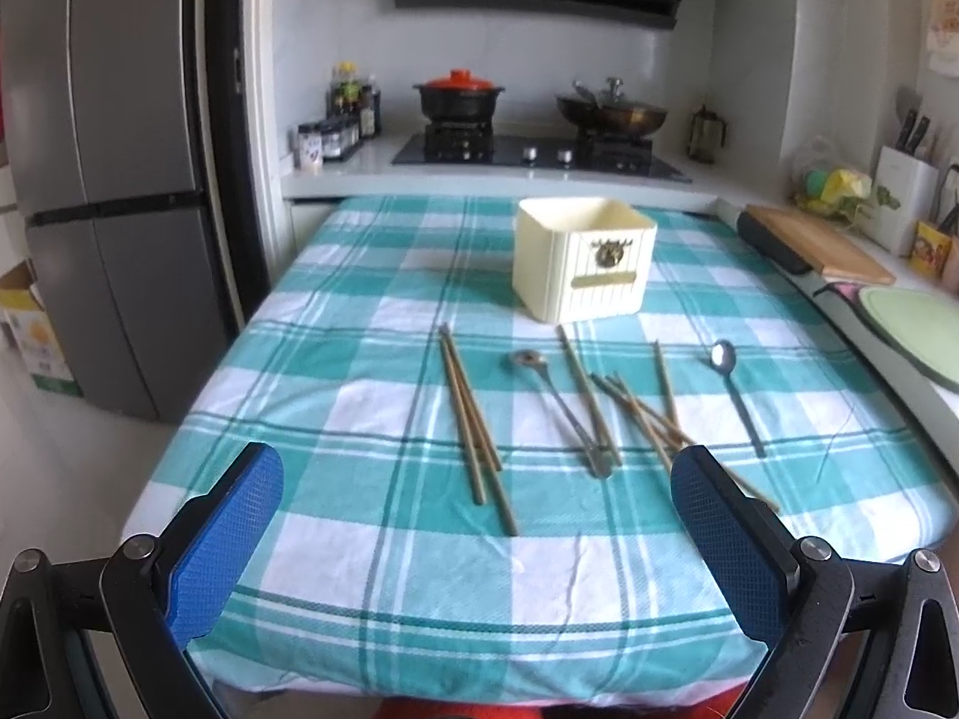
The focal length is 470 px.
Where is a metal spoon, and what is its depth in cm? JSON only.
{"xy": [530, 359], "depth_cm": 51.2}
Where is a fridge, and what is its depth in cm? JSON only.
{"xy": [108, 152], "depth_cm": 85.4}
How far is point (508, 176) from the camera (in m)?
0.990
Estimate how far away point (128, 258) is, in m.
1.006
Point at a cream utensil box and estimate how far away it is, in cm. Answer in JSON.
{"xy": [584, 255], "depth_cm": 53.8}
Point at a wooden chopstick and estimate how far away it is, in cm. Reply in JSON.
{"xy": [576, 366], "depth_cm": 50.3}
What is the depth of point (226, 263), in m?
1.010
